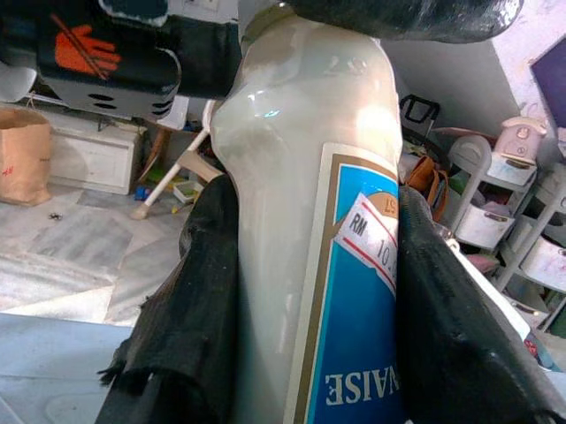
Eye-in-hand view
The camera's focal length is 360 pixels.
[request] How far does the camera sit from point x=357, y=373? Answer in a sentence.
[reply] It's roughly 0.064 meters from the lens.
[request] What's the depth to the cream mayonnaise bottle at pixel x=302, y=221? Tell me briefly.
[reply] Maybe 0.066 meters.
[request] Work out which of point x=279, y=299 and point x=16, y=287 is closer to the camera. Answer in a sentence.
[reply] The closer one is point x=279, y=299.
